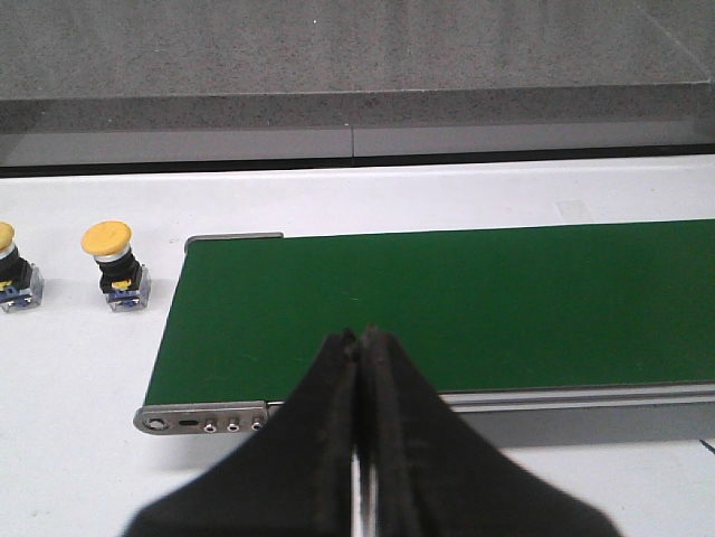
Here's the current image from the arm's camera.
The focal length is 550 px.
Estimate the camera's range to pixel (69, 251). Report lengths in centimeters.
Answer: 54.1 centimeters
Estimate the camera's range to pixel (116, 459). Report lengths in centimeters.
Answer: 38.4 centimeters
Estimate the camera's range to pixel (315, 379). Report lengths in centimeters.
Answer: 9.5 centimeters
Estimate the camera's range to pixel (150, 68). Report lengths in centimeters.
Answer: 61.0 centimeters
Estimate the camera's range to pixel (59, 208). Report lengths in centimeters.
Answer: 58.8 centimeters
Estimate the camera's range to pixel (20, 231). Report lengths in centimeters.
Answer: 56.3 centimeters
